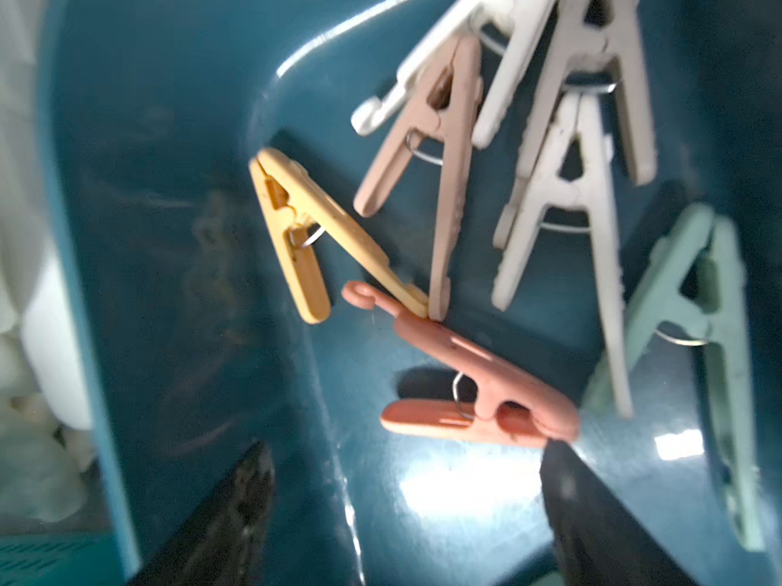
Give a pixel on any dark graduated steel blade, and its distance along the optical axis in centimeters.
No dark graduated steel blade in view, so I can't say.
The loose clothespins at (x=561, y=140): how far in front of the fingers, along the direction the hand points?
approximately 4.2 centimeters
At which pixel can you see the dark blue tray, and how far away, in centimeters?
(x=158, y=140), 12.0 centimeters
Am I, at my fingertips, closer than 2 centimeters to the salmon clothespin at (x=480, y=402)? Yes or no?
no
